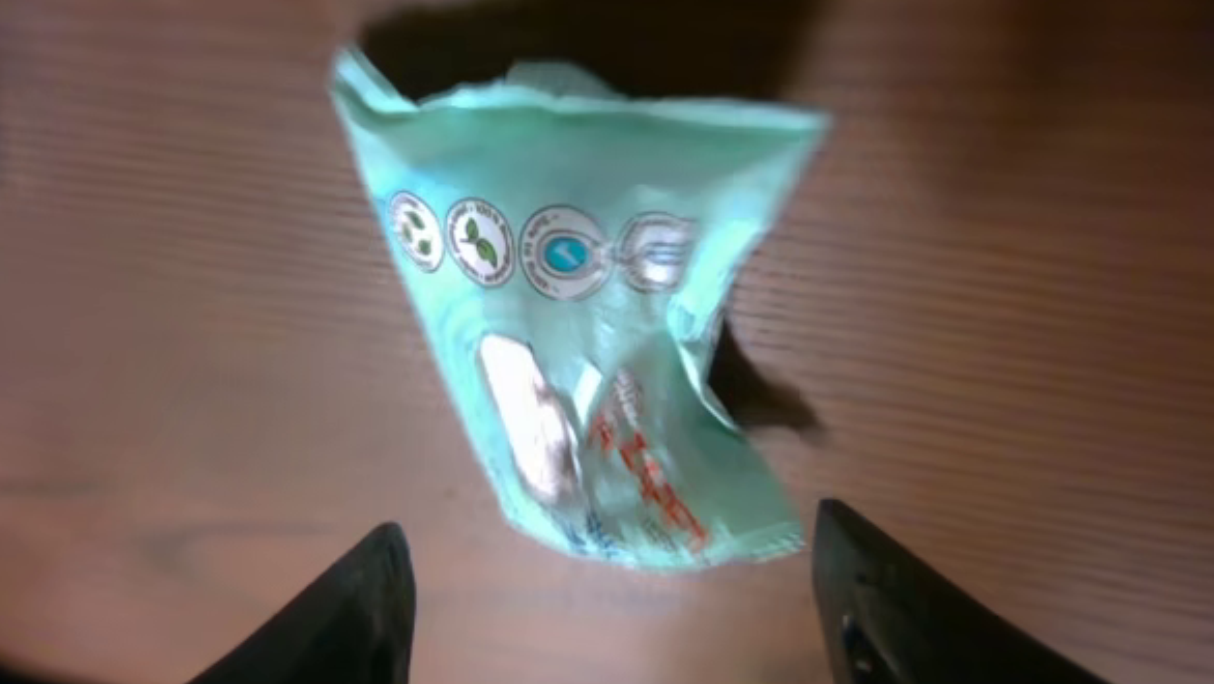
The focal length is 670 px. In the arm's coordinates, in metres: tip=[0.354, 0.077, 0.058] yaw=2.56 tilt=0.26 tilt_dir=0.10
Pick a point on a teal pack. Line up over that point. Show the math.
Teal pack: pixel (581, 202)
Where the gripper would land: (631, 417)
Gap right in the image ≈ -0.009 m
Gap up in the image ≈ 0.041 m
Image right, in the arm's axes = (cos(yaw), sin(yaw)) = (cos(2.56), sin(2.56)) = (-0.836, 0.549)
Image up, in the arm's axes = (-sin(yaw), cos(yaw)) = (-0.549, -0.836)
Move = gap right · image right + gap up · image up = -0.009 · (-0.836, 0.549) + 0.041 · (-0.549, -0.836) = (-0.015, -0.039) m
Goal = tip + move = (0.354, 0.077) + (-0.015, -0.039) = (0.339, 0.038) m
Length of the move = √((-0.015)² + (-0.039)²) = 0.042 m
Lined up already (within 0.02 m)? 0.042 ≥ 0.02, so no
